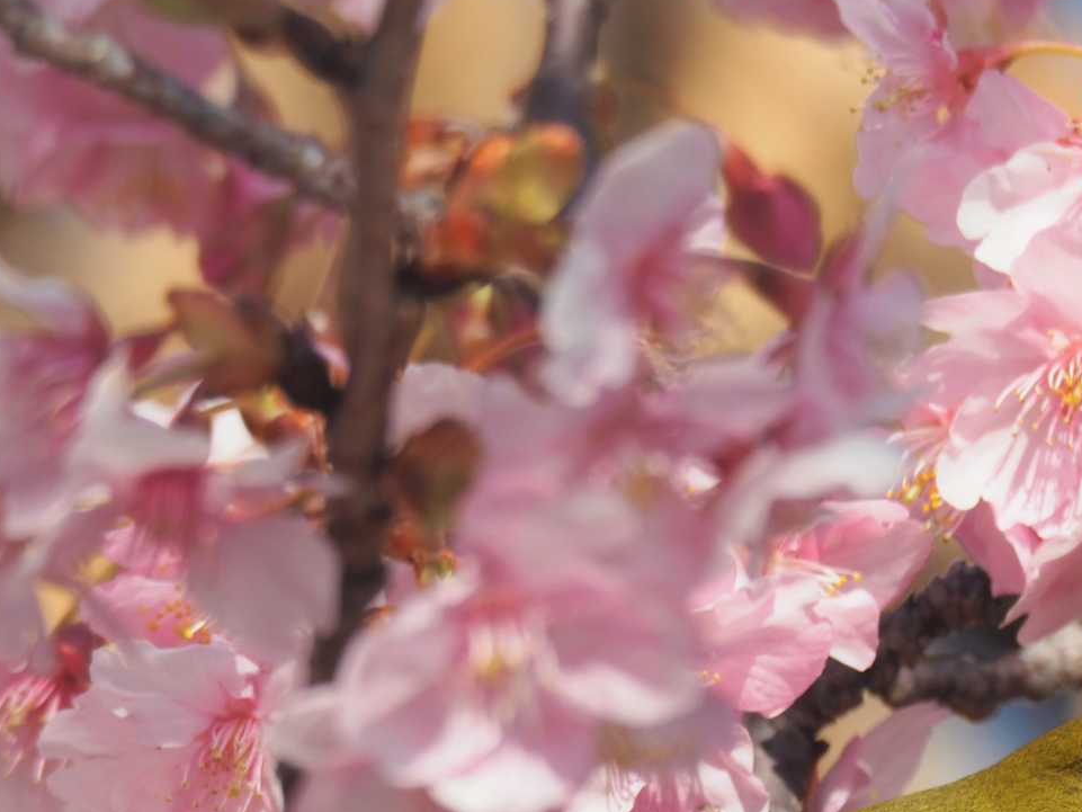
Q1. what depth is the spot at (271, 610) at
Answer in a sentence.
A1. Relative to the camera, the spot at (271, 610) sits at a depth of 323mm.

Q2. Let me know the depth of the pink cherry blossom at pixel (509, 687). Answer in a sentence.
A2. In this image, the depth of the pink cherry blossom at pixel (509, 687) is roughly 319mm.

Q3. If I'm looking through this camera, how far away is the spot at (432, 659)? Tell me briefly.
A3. From the lens, the spot at (432, 659) is about 317mm away.

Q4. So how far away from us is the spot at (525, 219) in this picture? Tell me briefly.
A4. Measured from the camera, the spot at (525, 219) is 331mm away.

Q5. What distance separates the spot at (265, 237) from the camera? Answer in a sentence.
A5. The picture puts the spot at (265, 237) at a depth of 355mm.

